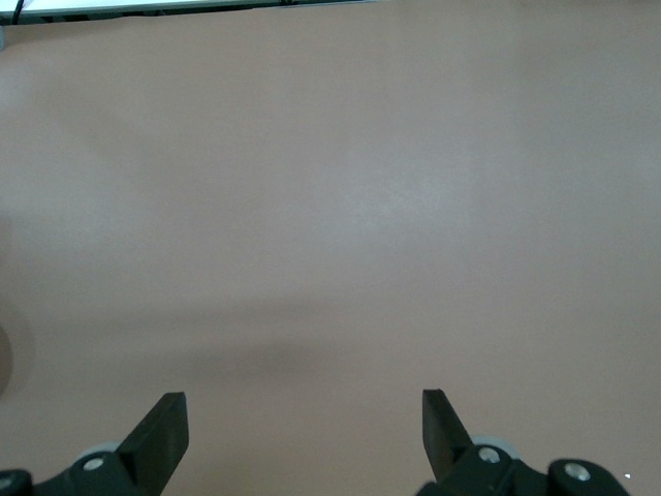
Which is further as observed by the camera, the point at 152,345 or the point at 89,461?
the point at 152,345

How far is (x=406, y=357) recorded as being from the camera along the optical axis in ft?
2.119

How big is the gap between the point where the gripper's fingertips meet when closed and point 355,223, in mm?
487

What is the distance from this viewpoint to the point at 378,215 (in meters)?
0.637

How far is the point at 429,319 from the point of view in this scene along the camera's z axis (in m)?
0.643

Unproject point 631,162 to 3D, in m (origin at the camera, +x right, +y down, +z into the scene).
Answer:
(0.473, -0.138, 0.627)

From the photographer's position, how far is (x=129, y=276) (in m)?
0.647

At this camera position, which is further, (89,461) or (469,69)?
(469,69)

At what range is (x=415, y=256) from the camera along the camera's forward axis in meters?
0.639

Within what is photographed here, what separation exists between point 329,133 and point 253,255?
0.229 metres

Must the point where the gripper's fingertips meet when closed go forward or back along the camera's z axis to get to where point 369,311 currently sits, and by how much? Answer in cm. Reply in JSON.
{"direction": "forward", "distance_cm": 48.0}

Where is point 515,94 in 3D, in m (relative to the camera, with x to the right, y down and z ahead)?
(0.288, -0.244, 0.625)

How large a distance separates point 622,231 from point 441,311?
315mm

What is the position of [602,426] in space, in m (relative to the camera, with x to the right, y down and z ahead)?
(0.440, 0.288, 0.646)

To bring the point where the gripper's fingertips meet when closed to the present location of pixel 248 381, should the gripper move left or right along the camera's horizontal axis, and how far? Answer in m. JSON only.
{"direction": "left", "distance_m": 0.128}

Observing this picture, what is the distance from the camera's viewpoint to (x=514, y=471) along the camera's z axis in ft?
0.323

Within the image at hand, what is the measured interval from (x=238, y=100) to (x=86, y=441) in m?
0.615

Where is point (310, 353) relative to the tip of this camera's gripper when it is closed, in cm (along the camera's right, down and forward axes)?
(-2.6, 10.9, 48.4)

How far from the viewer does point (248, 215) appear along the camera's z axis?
25.20 inches

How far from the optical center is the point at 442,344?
2.114ft

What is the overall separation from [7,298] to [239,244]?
1.292ft

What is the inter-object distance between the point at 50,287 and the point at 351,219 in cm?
50.6

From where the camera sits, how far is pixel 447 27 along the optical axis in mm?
623

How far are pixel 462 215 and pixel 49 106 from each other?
685mm

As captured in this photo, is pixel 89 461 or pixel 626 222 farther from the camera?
pixel 626 222
